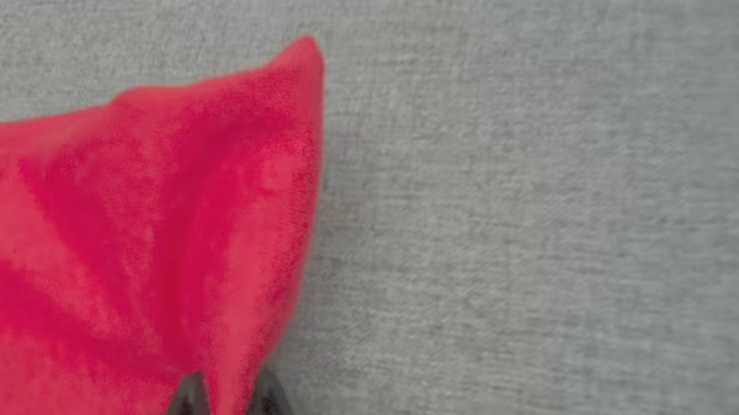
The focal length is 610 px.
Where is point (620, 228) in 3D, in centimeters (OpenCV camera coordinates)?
(4.1, 0.4, 11.6)

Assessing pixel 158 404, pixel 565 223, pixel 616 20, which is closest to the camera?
pixel 158 404

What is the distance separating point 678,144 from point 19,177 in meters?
0.12

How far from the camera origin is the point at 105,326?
0.332 ft

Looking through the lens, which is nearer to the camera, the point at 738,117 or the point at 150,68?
the point at 738,117

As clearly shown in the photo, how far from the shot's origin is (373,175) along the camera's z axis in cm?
12.5

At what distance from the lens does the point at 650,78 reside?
0.13 m

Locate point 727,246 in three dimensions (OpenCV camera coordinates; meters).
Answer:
(0.056, 0.007, 0.113)

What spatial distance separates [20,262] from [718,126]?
12.8 cm

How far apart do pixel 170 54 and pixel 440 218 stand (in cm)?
7.7

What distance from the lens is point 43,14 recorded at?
163 millimetres

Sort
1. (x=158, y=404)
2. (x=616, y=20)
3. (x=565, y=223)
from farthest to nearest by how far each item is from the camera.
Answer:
(x=616, y=20) > (x=565, y=223) > (x=158, y=404)

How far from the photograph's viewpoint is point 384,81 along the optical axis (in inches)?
5.36

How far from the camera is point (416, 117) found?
0.13 metres

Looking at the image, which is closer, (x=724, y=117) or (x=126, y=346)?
(x=126, y=346)

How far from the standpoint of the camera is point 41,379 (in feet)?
0.33

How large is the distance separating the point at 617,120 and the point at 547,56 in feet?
0.06

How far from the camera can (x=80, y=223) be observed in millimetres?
106

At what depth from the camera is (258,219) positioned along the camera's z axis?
0.10 metres

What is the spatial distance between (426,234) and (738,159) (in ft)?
0.17

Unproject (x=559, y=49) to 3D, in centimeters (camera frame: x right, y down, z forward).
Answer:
(3.5, -2.9, 13.5)
